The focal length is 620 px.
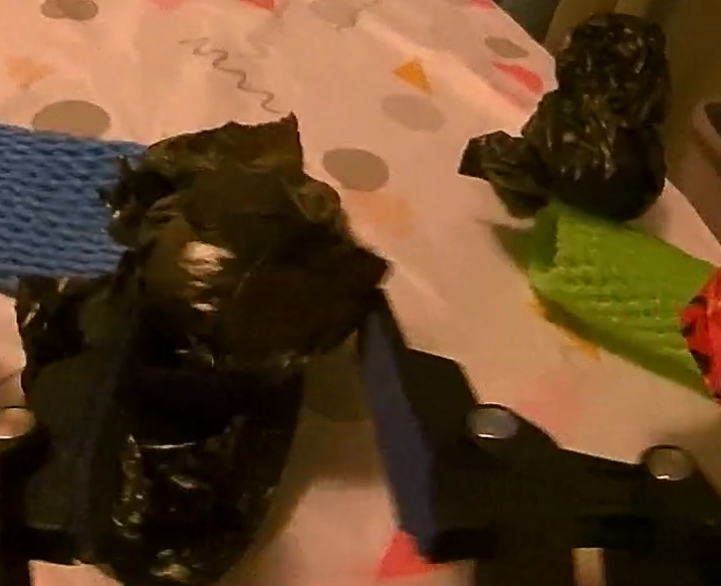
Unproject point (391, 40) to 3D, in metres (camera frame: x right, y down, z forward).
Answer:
(0.021, -0.145, 0.335)

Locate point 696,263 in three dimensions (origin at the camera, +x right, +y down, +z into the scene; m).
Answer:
(0.140, -0.005, 0.227)

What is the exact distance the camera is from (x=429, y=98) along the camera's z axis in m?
0.302

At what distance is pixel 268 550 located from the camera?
14.3 centimetres

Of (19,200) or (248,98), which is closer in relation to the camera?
(19,200)

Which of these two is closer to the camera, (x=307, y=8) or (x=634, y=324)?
(x=634, y=324)

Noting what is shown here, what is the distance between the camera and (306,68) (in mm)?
290

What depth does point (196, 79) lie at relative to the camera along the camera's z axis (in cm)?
25.7

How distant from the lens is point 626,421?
0.201 m

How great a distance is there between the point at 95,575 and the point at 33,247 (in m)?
0.102

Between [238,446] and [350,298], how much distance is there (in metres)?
0.040

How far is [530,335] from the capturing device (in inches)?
8.51

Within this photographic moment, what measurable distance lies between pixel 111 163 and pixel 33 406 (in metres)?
0.143

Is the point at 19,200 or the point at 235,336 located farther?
the point at 19,200

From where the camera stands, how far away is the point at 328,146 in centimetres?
25.3

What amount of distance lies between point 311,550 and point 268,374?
0.201 ft

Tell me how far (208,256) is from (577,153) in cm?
14.3

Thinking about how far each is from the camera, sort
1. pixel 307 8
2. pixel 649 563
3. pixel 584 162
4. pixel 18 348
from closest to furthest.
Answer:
1. pixel 649 563
2. pixel 18 348
3. pixel 584 162
4. pixel 307 8

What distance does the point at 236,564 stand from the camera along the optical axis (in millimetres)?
139

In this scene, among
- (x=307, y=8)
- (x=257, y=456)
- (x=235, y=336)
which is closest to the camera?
(x=235, y=336)

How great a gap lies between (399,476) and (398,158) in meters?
0.192

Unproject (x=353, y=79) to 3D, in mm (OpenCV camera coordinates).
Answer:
(-2, -106, 294)

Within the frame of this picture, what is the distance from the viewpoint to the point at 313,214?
11.8 centimetres
